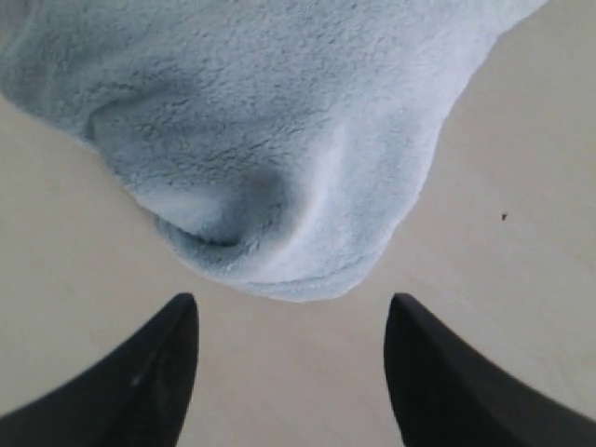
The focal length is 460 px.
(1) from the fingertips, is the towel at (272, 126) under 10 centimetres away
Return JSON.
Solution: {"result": true}
